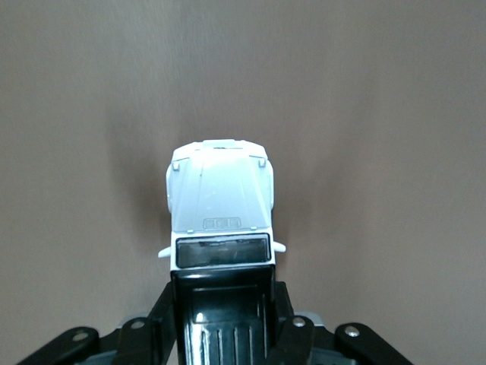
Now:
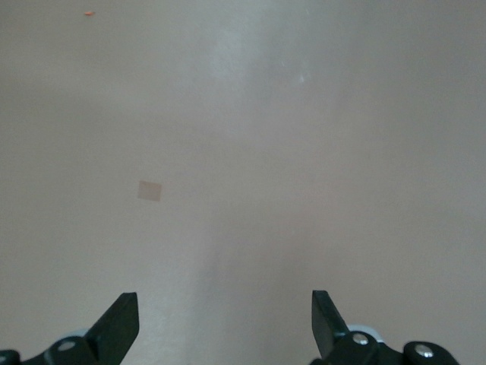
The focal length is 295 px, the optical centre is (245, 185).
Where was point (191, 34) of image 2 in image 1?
out of view
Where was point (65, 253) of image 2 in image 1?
out of view
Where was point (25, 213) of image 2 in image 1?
out of view
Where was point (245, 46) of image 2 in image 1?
out of view
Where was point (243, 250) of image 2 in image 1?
[127, 246]
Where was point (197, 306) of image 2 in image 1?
out of view
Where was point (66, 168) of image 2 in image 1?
out of view
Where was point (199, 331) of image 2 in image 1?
out of view
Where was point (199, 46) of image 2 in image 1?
out of view
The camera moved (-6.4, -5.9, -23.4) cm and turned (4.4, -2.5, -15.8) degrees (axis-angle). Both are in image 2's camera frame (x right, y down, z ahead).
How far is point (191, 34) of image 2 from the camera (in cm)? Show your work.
In image 1: out of view, so can't triangulate
Depth by eye: about 36.9 cm
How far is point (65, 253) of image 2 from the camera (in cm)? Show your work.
In image 1: out of view, so can't triangulate
Depth by eye: about 39.2 cm
